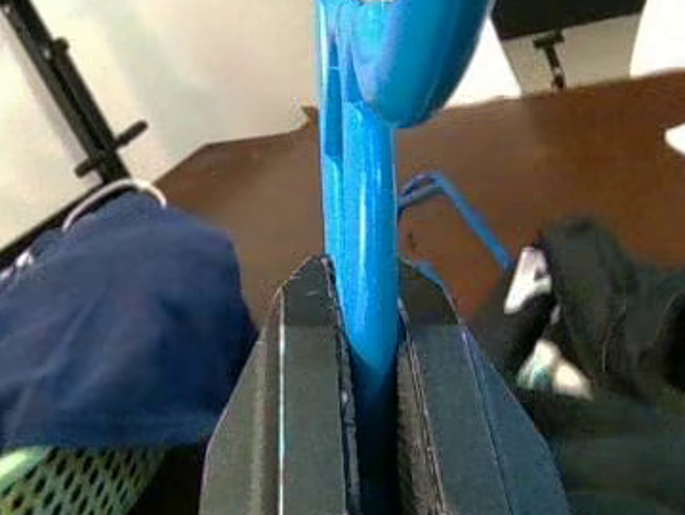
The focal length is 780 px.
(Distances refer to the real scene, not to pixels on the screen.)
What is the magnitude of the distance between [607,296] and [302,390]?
0.834 feet

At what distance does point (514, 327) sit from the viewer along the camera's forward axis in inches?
14.55

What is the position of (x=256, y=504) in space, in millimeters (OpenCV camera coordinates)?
(-8, 21, 69)

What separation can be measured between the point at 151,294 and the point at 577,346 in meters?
0.200

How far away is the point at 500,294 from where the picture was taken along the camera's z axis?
407 mm

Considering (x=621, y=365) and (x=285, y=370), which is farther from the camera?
(x=621, y=365)

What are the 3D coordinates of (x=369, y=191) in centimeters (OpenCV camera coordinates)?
(0.3, -0.7, 8.2)

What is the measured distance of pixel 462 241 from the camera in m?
0.504

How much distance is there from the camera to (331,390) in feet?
0.257

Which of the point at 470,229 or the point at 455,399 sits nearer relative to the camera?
the point at 455,399

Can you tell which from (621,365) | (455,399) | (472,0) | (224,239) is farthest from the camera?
(224,239)

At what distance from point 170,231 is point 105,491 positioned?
13.6 cm

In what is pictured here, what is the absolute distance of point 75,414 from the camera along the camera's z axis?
32.7cm

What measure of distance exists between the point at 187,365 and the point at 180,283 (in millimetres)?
43

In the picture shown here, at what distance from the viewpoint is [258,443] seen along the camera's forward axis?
0.242 feet

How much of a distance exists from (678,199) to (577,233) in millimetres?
117

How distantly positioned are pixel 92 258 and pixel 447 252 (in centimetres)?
22.1

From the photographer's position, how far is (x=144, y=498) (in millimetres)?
406

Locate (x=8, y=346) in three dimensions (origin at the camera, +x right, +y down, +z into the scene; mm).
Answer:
(-160, 42, 364)

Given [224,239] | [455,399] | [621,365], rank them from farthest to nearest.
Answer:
[224,239] → [621,365] → [455,399]

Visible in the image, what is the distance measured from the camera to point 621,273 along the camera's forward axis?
31.6 centimetres

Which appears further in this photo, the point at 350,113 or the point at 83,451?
the point at 83,451

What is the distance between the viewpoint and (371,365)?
0.084m
